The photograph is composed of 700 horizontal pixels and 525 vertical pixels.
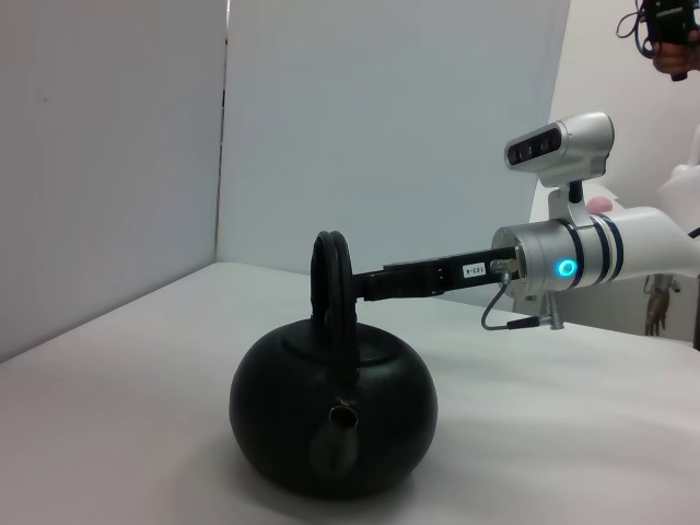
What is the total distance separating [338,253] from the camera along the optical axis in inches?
15.49

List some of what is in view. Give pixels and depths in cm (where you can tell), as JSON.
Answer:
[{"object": "teapot", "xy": [329, 405], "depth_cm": 36.0}, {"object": "handle", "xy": [331, 275]}]

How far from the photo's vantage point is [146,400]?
50.2 centimetres

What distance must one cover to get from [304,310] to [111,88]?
29.6cm

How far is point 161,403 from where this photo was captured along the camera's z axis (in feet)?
1.64

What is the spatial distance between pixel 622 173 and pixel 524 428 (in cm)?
200.0

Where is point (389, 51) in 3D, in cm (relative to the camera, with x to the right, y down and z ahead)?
(5.5, -24.6, 77.2)

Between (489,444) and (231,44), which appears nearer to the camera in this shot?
(489,444)

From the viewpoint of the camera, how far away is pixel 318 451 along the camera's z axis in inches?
14.12

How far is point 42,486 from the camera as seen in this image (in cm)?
39.2

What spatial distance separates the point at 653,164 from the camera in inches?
88.76

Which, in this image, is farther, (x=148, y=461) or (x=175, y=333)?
(x=175, y=333)

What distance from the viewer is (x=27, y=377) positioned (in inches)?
20.51

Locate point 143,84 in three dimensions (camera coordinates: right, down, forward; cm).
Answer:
(-19.7, -17.9, 66.5)

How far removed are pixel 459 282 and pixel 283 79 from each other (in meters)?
0.44

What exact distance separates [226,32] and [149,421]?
1.704ft

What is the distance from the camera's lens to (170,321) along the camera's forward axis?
0.66 m

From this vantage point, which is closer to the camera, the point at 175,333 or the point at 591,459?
the point at 591,459
